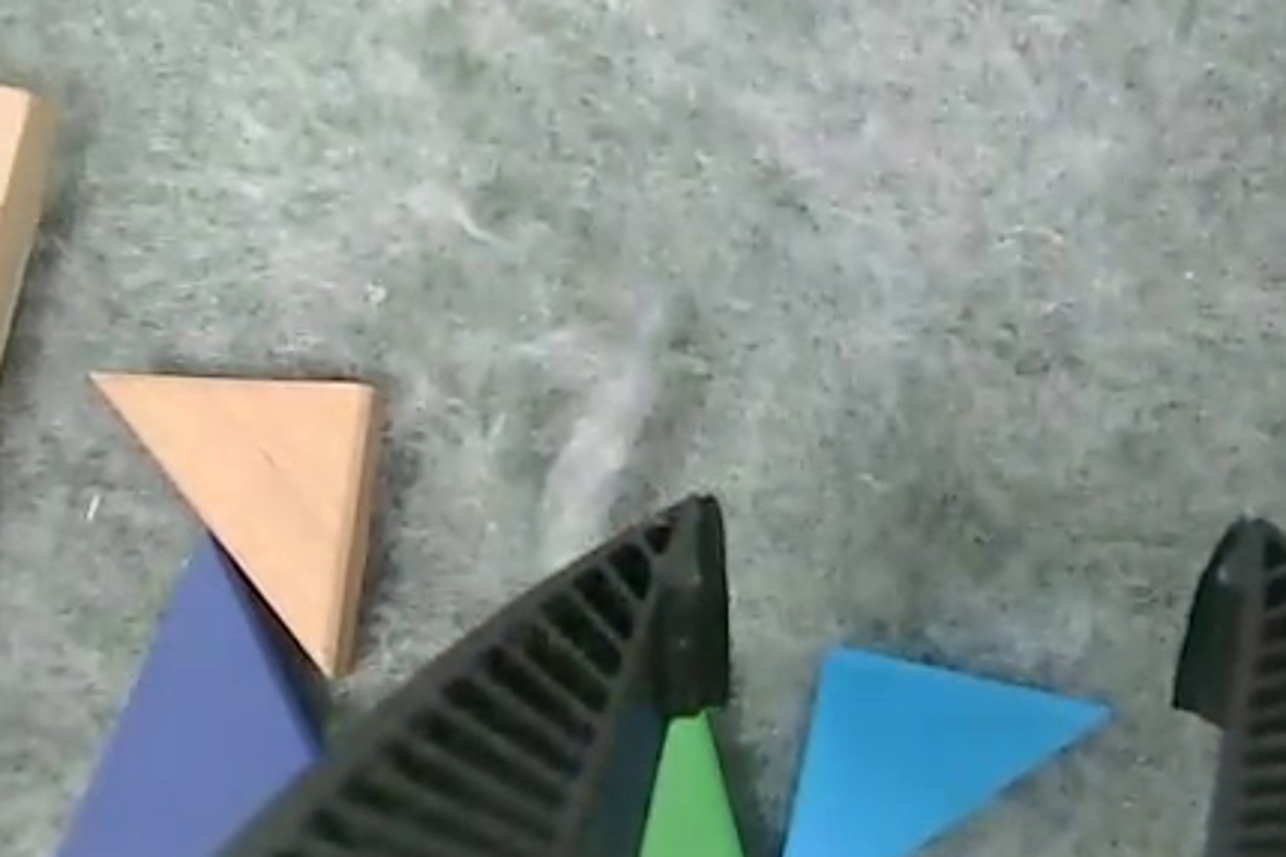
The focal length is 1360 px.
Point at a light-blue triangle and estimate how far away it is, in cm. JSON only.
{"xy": [915, 744], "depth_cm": 16.9}
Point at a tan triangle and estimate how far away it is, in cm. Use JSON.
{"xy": [271, 459], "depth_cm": 17.5}
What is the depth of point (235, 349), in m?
0.184
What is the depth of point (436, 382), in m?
0.185
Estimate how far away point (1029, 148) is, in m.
0.197
